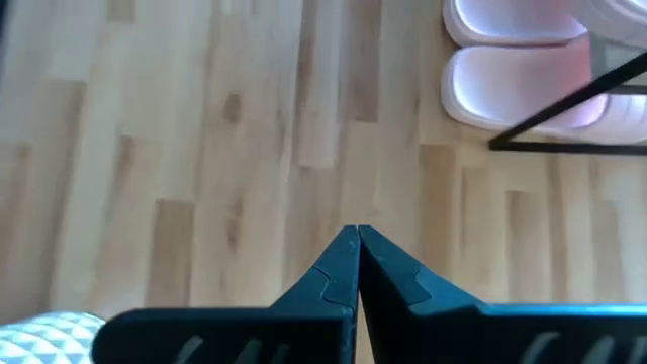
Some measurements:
**Question:** how far away is the point at column 92, row 184 from the camera in this shot
Options: 25.7 inches | 51.7 inches | 6.4 inches | 12.8 inches
**Answer:** 12.8 inches

**Question:** Between the point at column 342, row 191 and the point at column 148, row 343, how far is it?
Options: 11.7 inches | 7.7 inches
**Answer:** 11.7 inches

**Question:** At what distance from the camera does the point at column 342, row 191 appear?
Options: 36.2 inches | 25.8 inches | 13.0 inches | 18.3 inches
**Answer:** 13.0 inches

